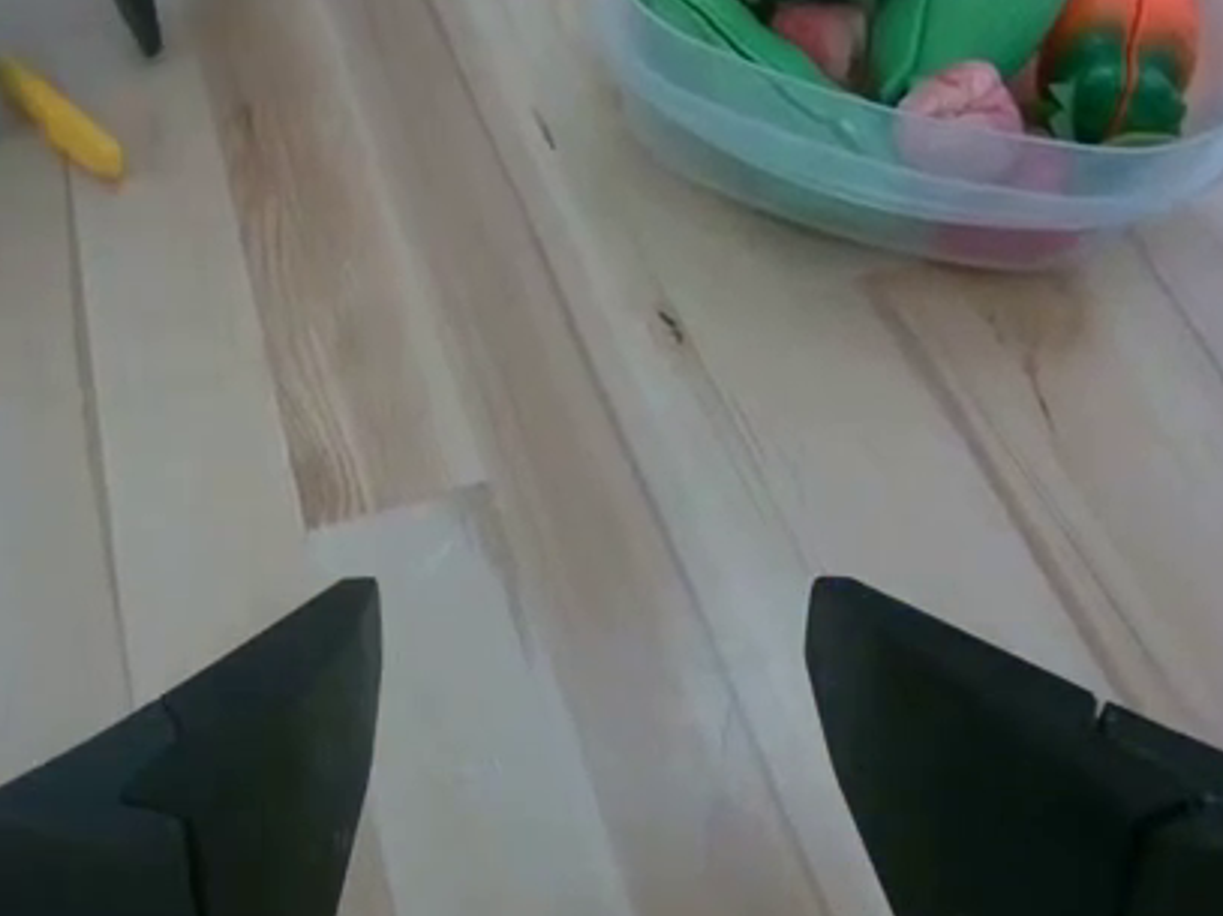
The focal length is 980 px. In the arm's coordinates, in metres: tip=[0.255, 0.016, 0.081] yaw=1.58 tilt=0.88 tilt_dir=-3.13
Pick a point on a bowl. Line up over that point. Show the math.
Bowl: at (954, 52)
Where the gripper would land: (563, 789)
Error right in the picture ≈ 0.103 m
Error up in the picture ≈ 0.171 m
Picture right, in the arm's axes = (cos(yaw), sin(yaw)) = (cos(1.58), sin(1.58)) = (-0.009, 1.000)
Picture up, in the arm's axes = (-sin(yaw), cos(yaw)) = (-1.000, -0.009)
Move = error right × picture right + error up × picture up = 0.103 × (-0.009, 1.000) + 0.171 × (-1.000, -0.009) = (-0.172, 0.101) m
New position = tip + move = (0.255, 0.016) + (-0.172, 0.101) = (0.083, 0.117) m
Length of the move = √((-0.172)² + 0.101²) = 0.199 m
Already lined up (within 0.02 m)? 0.199 ≥ 0.02, so no
